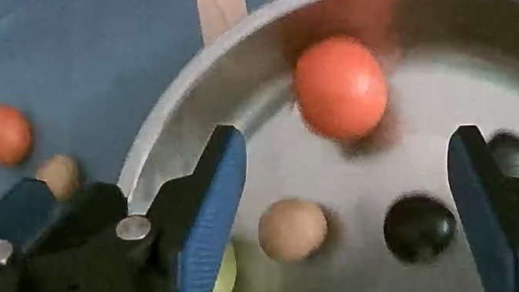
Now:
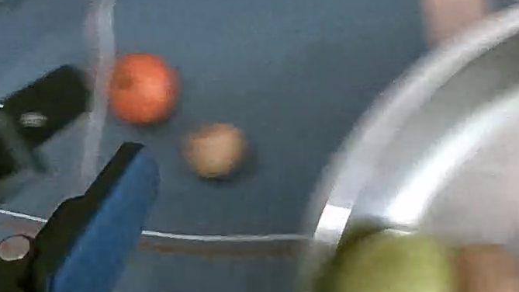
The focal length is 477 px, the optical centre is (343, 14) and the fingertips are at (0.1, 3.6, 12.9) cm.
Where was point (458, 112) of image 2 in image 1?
[215, 115]
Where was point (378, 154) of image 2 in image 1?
[156, 162]
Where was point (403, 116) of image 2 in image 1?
[160, 127]
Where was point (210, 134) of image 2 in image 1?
[47, 164]
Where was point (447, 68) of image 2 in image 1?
[193, 79]
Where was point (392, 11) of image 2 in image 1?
[182, 31]
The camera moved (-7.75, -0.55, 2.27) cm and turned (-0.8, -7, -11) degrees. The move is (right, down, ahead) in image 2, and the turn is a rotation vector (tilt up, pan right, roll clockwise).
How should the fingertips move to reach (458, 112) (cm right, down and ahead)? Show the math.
In image 1: (215, 115)
Lens distortion: small
With the camera's turn undone = (215, 115) rotated by (0.8, 7, 11) degrees = (260, 85)
Parallax in x = 260 - 458 = -198 px
Pixels from centre = 260 - 343 = -83 px
Depth = (focal length * move right - pixels from centre * move ahead) / parallax = (477 * (-7.75) - (-83) * 2.27) / (-198) = (-3696.75 - (-188.41)) / (-198) = -3508.34 / (-198) = 17.7 cm
Right of the camera ~ 4.4 cm
Down from the camera ~ 3.8 cm
From the fingertips = (right, down, depth) - fingertips = (4.4, 3.8, 17.7) - (0.1, 3.6, 12.9) = (4.3, 0.2, 4.8) cm
Would the fingertips close on that exact spot? no
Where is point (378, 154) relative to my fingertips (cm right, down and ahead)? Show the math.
In image 1: (156, 162)
Lens distortion: too large to triangulate
Depth ~ 16.3 cm
Right of the camera ~ 1.3 cm
Down from the camera ~ 4.9 cm
From the fingertips = (right, down, depth) - fingertips = (1.3, 4.9, 16.3) - (0.1, 3.6, 12.9) = (1.2, 1.3, 3.4) cm
Would the fingertips close on that exact spot? no
